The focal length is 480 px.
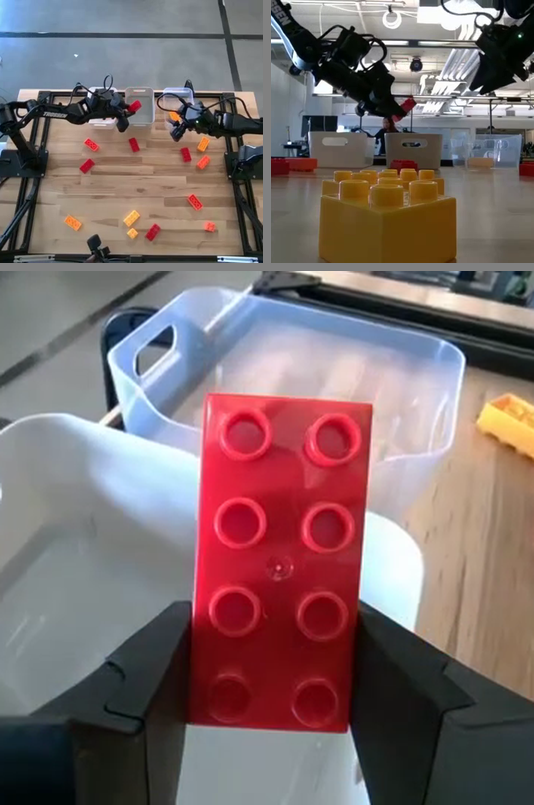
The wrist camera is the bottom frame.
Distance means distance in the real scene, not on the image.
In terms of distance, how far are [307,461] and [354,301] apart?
19.43 inches

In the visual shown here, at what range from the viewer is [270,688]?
92 millimetres

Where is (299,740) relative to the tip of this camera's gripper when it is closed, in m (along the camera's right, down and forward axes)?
(0.014, 0.067, 0.098)

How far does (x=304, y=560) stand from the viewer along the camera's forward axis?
0.091 metres

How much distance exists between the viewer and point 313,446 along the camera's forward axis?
0.089m

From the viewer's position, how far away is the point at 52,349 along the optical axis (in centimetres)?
204.0

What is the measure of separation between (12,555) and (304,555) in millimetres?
199

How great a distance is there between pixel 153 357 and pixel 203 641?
0.323 meters

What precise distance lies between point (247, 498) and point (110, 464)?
0.159 meters

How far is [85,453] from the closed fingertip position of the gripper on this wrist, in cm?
16.1

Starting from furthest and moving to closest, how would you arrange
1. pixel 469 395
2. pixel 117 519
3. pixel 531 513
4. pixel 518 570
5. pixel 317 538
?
pixel 469 395
pixel 531 513
pixel 518 570
pixel 117 519
pixel 317 538

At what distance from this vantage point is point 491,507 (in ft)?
1.103

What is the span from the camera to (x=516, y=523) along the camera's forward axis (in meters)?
0.327

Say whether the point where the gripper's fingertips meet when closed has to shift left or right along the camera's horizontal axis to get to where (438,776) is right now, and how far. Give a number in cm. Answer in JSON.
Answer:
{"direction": "right", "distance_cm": 2.3}

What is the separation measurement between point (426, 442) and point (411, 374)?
0.103 m

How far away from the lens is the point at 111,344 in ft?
1.300

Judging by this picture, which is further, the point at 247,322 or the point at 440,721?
the point at 247,322

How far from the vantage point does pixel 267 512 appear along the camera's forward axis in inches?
3.56

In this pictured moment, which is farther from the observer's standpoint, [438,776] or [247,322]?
[247,322]

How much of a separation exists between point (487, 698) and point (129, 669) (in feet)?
0.165

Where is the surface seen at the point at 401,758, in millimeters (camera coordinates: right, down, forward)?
(20, 33, 73)

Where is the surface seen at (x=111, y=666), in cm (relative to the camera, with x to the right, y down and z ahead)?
(-2.4, 2.0, 7.1)

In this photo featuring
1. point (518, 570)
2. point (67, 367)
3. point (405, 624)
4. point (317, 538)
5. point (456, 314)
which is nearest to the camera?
point (317, 538)

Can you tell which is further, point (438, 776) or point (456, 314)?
point (456, 314)

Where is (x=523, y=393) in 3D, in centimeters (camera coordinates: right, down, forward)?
(22.6, -12.8, 44.8)

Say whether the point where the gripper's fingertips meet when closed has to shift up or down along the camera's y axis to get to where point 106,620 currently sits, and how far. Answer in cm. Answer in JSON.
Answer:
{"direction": "down", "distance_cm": 2.1}

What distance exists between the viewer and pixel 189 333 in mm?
349
